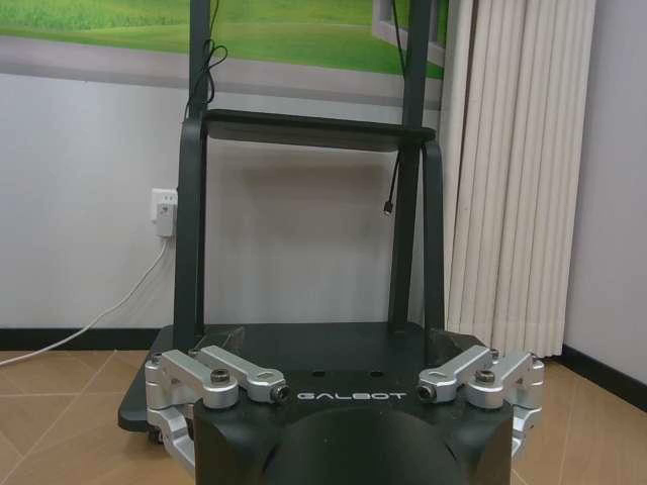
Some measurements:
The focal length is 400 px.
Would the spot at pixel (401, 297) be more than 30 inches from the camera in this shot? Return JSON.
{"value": true}

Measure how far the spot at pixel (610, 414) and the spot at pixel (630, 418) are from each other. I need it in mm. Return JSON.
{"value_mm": 37}

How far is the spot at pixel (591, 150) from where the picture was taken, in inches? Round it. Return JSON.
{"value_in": 40}

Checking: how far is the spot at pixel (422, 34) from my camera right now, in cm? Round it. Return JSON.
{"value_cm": 94}

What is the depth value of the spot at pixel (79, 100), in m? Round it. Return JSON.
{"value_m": 0.95}

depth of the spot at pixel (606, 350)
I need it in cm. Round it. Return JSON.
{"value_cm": 98}

